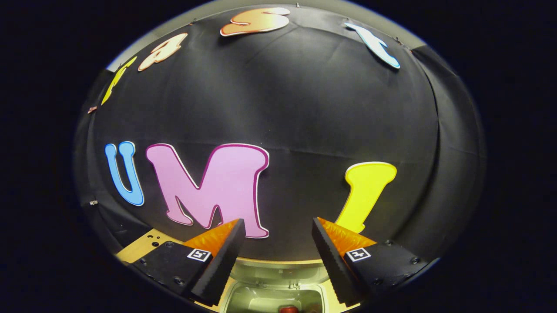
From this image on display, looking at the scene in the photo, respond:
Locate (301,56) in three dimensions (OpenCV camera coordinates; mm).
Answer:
(49, -252, 213)

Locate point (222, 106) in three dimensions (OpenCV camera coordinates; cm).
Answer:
(-11.1, -12.3, 24.3)

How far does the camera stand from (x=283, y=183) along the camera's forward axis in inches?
11.27

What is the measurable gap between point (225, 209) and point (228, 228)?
22.0cm

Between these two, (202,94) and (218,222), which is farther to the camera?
(218,222)

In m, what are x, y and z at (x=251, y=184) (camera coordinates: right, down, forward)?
(-0.057, 0.057, 0.285)

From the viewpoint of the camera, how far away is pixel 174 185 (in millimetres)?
289

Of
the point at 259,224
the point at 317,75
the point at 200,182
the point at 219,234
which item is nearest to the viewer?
the point at 219,234

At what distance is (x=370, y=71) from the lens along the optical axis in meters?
0.213

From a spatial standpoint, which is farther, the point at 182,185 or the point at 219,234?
the point at 182,185

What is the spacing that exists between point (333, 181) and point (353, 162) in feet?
0.216

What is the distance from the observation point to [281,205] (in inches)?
11.95

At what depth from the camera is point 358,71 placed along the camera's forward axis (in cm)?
21.6

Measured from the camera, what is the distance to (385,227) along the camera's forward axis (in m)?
0.348

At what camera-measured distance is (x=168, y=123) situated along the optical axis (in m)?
0.245

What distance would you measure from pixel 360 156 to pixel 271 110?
0.216 meters

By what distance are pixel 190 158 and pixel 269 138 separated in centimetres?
18.6

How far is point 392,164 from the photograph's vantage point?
27.1cm

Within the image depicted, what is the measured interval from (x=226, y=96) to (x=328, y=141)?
0.227 metres

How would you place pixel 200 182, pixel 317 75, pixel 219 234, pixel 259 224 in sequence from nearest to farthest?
pixel 219 234, pixel 317 75, pixel 200 182, pixel 259 224

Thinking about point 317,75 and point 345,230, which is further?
point 317,75

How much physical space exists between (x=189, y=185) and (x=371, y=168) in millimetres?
438

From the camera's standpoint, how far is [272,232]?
33.4 cm
